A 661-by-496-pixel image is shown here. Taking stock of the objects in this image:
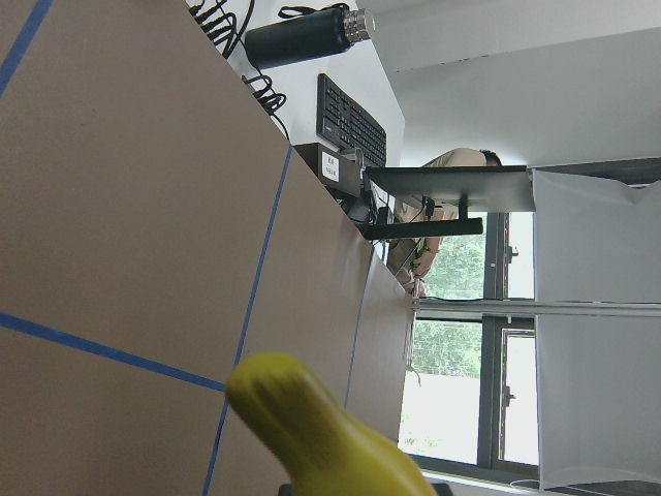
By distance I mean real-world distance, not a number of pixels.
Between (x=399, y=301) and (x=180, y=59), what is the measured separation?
914mm

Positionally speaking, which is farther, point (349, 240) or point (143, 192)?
point (349, 240)

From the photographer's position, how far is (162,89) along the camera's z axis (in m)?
0.535

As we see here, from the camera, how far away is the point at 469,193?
1095 mm

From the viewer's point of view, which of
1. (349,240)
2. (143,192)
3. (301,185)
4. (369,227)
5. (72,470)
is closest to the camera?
(72,470)

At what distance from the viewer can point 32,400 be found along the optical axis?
1.306ft

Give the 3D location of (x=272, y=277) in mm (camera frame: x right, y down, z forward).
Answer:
(-89, 42, 733)

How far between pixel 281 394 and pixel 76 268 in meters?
0.380

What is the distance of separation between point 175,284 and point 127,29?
0.274 meters

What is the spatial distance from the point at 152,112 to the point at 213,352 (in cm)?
29.6

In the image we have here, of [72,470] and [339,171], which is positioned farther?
[339,171]

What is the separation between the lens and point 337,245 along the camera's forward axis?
37.37 inches

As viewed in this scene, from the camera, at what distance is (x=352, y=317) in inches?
39.98

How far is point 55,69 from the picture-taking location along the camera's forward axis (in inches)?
16.51

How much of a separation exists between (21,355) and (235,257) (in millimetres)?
301

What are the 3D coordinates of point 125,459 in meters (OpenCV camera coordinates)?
(-0.207, 0.211, 0.482)

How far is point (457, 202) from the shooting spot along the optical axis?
1.177 metres

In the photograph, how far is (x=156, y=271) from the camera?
1.715 feet

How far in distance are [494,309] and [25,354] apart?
45.73 inches

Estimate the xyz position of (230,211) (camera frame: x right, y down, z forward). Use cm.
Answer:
(-13.4, -5.2, 64.2)

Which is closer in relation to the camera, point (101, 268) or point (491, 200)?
point (101, 268)

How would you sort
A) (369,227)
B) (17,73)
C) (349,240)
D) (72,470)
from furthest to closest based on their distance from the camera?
(369,227) → (349,240) → (72,470) → (17,73)

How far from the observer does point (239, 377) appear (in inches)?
5.11
